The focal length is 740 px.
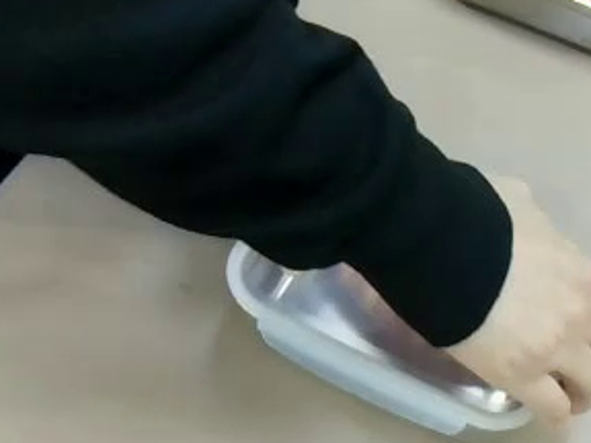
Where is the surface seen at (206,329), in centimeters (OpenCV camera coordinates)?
(-5.7, 6.6, 45.7)

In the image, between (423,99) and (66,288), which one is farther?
(423,99)

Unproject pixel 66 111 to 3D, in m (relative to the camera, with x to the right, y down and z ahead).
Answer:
(-0.091, -0.045, 0.286)

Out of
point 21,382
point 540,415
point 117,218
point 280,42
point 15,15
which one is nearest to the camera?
point 15,15

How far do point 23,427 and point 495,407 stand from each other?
28.1 cm

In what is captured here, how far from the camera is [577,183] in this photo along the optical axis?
21.01 inches

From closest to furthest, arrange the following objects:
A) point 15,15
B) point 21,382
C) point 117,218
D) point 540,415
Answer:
point 15,15
point 540,415
point 21,382
point 117,218

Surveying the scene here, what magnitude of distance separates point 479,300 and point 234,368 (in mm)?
167

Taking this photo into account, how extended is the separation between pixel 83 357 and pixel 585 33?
487 mm

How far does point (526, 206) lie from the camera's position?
1.280 feet

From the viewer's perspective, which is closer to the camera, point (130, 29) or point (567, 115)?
point (130, 29)

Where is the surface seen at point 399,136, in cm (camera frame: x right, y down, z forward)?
(4.4, -3.8, 31.9)

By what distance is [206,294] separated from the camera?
0.472m

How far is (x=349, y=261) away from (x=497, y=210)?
0.076 m

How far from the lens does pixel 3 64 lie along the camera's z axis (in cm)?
27.1

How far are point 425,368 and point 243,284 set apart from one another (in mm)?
121

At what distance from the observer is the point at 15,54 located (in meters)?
0.270

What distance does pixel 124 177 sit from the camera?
0.309m

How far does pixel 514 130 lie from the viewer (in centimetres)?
56.4

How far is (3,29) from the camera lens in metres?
0.266

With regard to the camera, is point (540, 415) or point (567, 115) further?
point (567, 115)

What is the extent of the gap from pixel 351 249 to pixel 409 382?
0.332ft

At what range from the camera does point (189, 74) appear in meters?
0.286
